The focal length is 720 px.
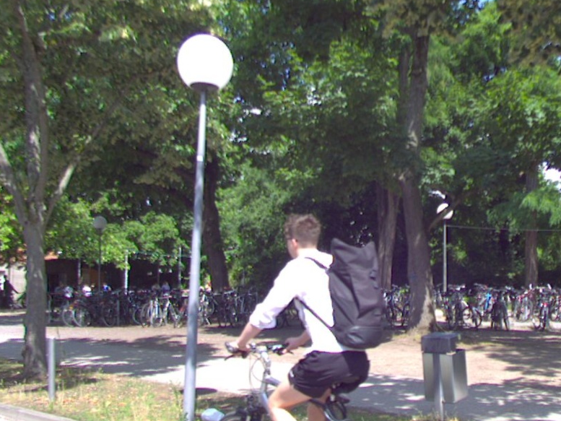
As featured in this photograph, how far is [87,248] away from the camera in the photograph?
122 ft

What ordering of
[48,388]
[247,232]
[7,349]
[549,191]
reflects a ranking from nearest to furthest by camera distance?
[48,388] < [7,349] < [549,191] < [247,232]

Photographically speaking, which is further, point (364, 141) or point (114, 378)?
point (364, 141)

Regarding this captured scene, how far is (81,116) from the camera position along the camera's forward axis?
13.1m

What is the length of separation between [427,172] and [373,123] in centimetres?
186

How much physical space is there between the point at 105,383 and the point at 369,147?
6.18 meters

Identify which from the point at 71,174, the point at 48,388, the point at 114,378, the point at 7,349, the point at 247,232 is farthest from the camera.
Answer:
the point at 247,232

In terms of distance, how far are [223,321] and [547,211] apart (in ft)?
49.3

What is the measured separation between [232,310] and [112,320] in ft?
12.9

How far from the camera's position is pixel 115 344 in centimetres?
1807

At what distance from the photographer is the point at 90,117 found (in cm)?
1316

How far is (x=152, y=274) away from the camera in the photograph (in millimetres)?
47370

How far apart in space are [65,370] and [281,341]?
5742 millimetres

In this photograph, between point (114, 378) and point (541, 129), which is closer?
point (114, 378)

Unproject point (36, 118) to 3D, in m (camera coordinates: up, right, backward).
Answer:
(1.32, -3.61, -11.39)

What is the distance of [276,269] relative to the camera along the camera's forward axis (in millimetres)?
44050

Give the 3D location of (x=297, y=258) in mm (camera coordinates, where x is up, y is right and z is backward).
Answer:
(-2534, 1000, -39315)

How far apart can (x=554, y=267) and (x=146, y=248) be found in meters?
24.3

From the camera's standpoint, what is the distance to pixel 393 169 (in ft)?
45.0

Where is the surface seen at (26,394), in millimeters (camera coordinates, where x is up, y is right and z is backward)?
(-2394, -3359, -9836)

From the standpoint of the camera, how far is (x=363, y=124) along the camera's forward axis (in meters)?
13.2

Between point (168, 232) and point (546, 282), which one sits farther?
point (168, 232)

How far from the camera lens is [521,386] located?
9.54 meters
